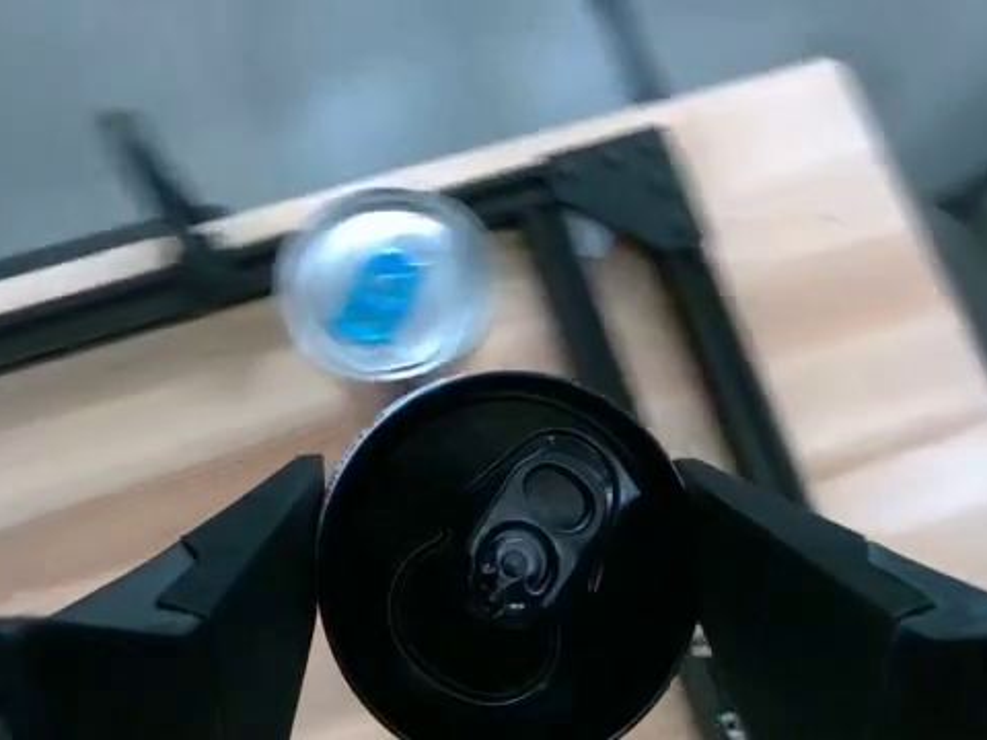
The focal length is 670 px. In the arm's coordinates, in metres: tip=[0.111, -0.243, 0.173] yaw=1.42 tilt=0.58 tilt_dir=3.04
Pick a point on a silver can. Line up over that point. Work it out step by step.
Silver can: pixel (383, 270)
Going straight down, the gripper lands at: (517, 482)
Gap right in the picture ≈ -0.031 m
Gap up in the picture ≈ 0.057 m
Picture right, in the arm's axes = (cos(yaw), sin(yaw)) = (cos(1.42), sin(1.42)) = (0.150, 0.989)
Picture up, in the arm's axes = (-sin(yaw), cos(yaw)) = (-0.989, 0.150)
Move = gap right * picture right + gap up * picture up = -0.031 * (0.150, 0.989) + 0.057 * (-0.989, 0.150) = (-0.061, -0.022) m
Goal = tip + move = (0.111, -0.243) + (-0.061, -0.022) = (0.050, -0.265) m
Length of the move = sqrt((-0.061)^2 + (-0.022)^2) = 0.065 m
Lined up before moving (within 0.02 m)? 0.065 >= 0.02, so no
